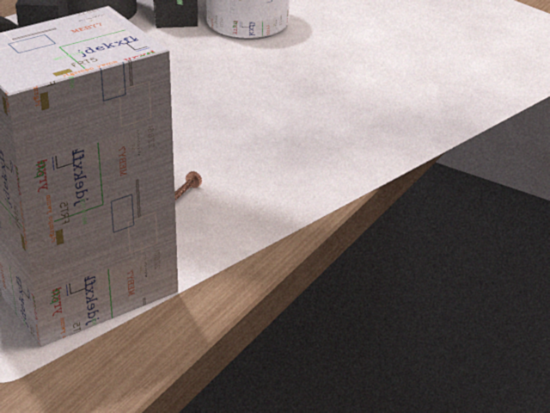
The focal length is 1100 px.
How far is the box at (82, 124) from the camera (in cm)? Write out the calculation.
Physical size ~ 17.9 cm
Edge pixels: (79, 14), (90, 326)
Size in the image = sqrt((90 - 79)**2 + (326 - 14)**2) = 312 px
Depth = focal length * physical size / size in the image = 1100 * 17.9 / 312 = 63.1 cm
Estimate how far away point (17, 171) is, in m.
0.56
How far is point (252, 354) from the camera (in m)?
1.92
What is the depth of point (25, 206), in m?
0.57
